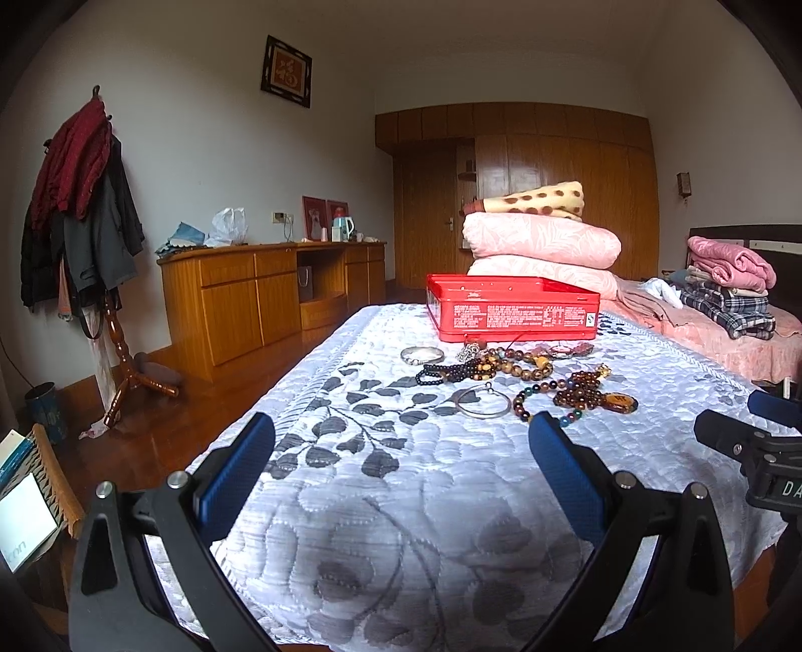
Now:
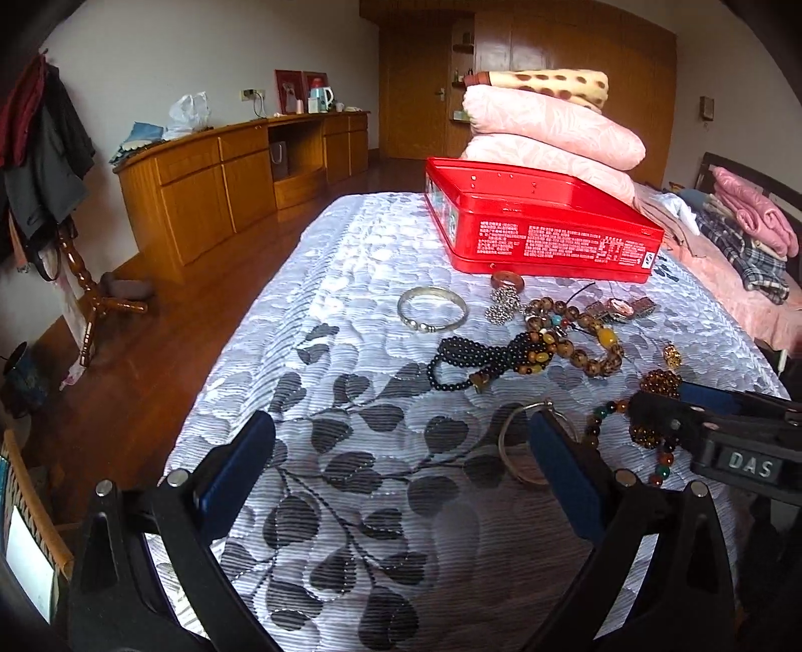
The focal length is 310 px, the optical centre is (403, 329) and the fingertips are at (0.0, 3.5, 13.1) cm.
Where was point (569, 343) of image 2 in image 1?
[509, 363]
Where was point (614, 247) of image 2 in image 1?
[557, 313]
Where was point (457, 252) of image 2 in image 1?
[442, 329]
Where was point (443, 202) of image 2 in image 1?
[435, 303]
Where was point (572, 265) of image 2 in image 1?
[525, 331]
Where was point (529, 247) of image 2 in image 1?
[490, 320]
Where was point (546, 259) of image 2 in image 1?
[504, 328]
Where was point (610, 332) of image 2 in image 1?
[545, 360]
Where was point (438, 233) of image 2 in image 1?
[433, 325]
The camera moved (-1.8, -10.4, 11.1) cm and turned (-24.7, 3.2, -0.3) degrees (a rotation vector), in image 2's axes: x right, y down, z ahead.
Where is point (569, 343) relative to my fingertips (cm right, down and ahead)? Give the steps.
Match in image 1: (509, 363)
Lens distortion: large, but it mostly cancels out here
Without the rotation = (509, 363) rotated by (24.7, -3.2, 0.3) degrees = (494, 227)
Parallax in y = 227 - 343 = -116 px
Pixels from centre = 227 - 329 = -102 px
Depth = (focal length * move down - pixels from centre * move ahead) / parallax = (310 * (-10.4) - (-102) * 11.1) / (-116) = (-3224 - (-1132.2)) / (-116) = -2091.8 / (-116) = 18.0 cm
Right of the camera: about 10.8 cm
Down from the camera: about 0.9 cm
Offset = (right, down, depth) - fingertips = (10.8, 0.9, 18.0) - (0.0, 3.5, 13.1) = (10.8, -2.6, 4.9) cm
Would the fingertips close on that exact spot? no
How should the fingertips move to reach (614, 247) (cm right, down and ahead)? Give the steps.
Match in image 1: (557, 313)
Lens distortion: too large to triangulate
Depth by eye: about 24.8 cm
Right of the camera: about 21.1 cm
Down from the camera: about -8.3 cm
Offset = (right, down, depth) - fingertips = (21.1, -8.3, 24.8) - (0.0, 3.5, 13.1) = (21.1, -11.8, 11.7) cm
Would the fingertips close on that exact spot? no
